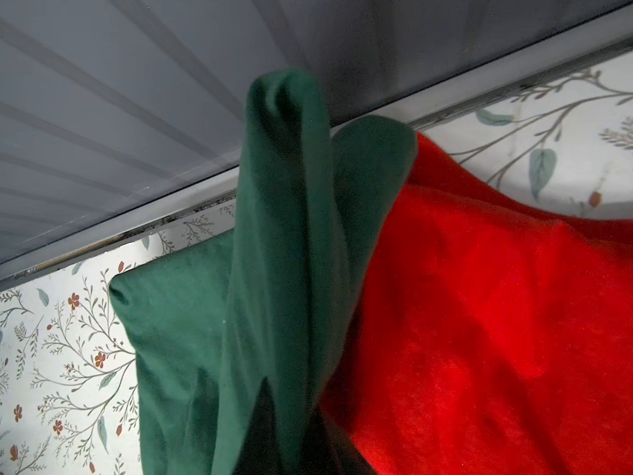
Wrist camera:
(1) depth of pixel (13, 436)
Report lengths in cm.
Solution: 33.4 centimeters
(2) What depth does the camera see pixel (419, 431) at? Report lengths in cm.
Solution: 18.1 centimeters
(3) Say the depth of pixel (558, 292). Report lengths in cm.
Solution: 17.3 centimeters
